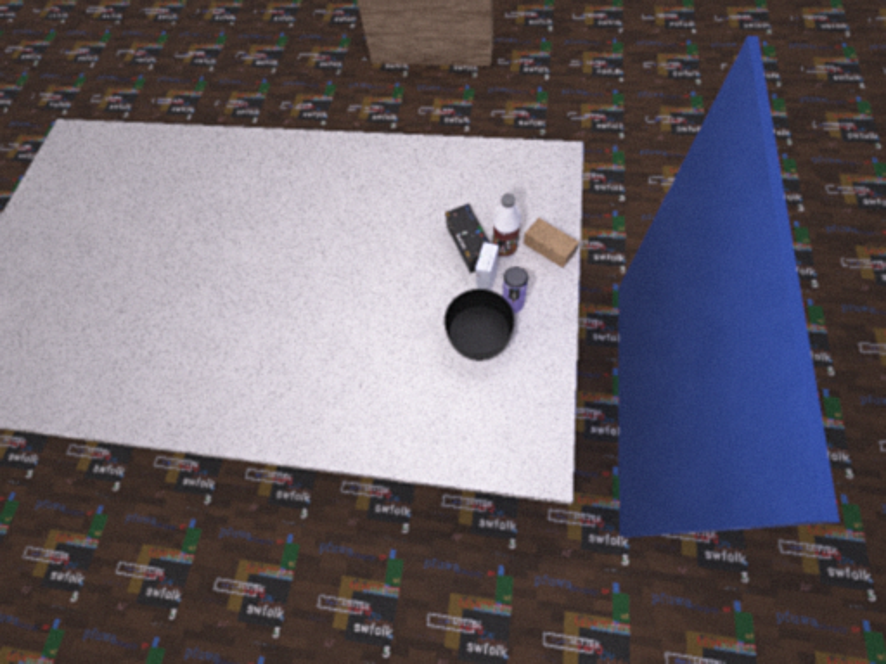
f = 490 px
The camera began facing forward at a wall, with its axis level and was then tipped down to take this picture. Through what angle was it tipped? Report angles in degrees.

66

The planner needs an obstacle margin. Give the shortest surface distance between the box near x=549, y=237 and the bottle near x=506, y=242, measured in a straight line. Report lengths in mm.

17

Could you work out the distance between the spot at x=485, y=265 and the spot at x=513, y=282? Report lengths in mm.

78

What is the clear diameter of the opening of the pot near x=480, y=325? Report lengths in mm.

153

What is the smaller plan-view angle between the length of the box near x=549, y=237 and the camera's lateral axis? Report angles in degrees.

40

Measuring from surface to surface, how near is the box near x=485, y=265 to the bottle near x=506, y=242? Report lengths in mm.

40

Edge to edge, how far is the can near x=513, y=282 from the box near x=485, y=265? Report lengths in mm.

32

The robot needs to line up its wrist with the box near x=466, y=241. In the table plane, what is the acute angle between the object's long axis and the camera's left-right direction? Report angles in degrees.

68

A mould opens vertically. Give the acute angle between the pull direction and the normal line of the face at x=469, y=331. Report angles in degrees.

0

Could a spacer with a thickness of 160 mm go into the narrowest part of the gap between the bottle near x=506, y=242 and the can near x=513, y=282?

no

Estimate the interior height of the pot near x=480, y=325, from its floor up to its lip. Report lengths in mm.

72

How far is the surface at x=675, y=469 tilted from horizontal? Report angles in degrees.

90

